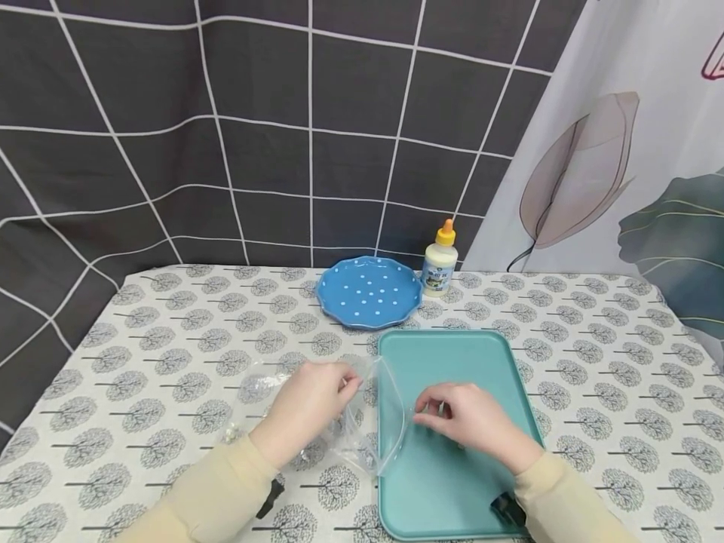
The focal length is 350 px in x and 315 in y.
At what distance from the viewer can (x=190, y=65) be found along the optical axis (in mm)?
422

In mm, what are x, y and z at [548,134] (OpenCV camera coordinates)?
(281, -230, 508)

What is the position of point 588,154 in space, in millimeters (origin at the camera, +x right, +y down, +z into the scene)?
(340, -195, 501)

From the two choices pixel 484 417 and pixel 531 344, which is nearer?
pixel 484 417

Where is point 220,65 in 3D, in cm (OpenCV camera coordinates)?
(-17.0, -27.7, 44.8)

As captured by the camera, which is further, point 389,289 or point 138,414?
point 389,289

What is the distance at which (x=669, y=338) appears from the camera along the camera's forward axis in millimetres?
583

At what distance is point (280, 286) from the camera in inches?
26.85

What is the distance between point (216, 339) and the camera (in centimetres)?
58.9

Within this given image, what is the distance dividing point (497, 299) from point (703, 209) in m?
0.390

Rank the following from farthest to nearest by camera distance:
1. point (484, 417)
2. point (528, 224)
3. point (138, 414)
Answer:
point (528, 224) → point (138, 414) → point (484, 417)

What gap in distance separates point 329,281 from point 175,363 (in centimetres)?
27.9

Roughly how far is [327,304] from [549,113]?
1.576 feet

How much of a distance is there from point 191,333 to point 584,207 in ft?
2.289

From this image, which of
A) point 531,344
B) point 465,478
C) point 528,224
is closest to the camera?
point 465,478

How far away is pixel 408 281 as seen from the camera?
679 millimetres

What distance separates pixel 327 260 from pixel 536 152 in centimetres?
43.0

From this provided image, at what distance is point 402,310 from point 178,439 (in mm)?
378

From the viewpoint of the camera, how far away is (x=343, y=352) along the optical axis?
0.573m

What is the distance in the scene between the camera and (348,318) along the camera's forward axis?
621 millimetres

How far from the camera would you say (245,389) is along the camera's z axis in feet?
1.725

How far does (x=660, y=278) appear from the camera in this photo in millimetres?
656
